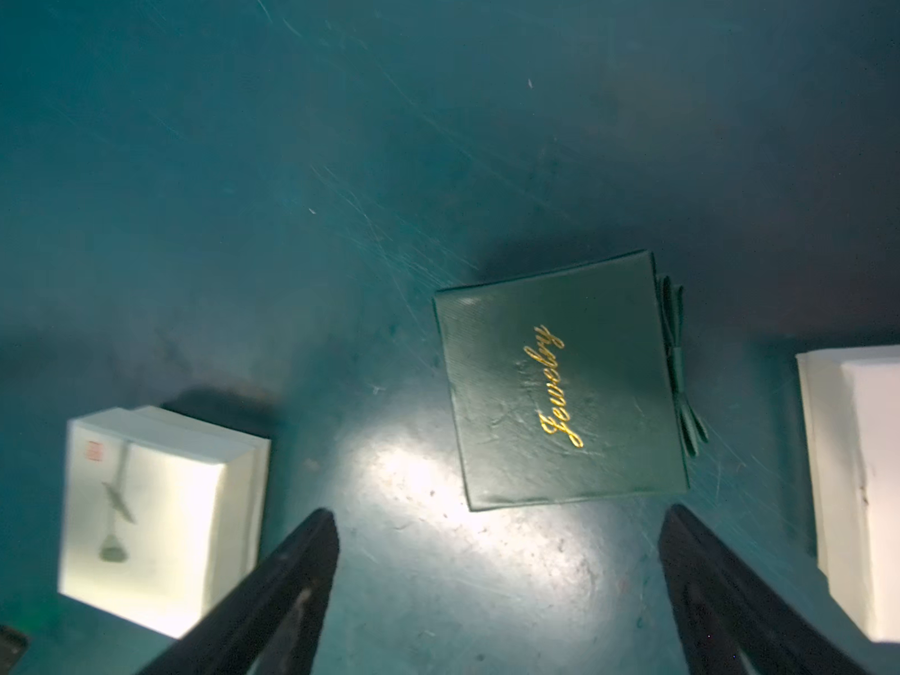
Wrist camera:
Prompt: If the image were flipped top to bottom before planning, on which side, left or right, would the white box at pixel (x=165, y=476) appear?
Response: Left

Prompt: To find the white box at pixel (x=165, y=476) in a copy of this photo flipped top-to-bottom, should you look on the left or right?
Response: Left

